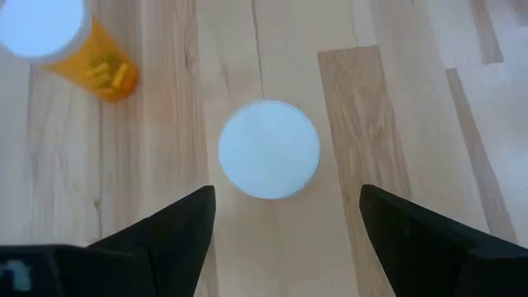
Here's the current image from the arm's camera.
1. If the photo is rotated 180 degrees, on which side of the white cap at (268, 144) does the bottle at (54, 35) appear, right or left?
right
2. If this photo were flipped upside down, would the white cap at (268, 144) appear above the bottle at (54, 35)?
yes
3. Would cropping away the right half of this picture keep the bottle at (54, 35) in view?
yes
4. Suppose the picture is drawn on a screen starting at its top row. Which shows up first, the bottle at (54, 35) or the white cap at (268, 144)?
the bottle
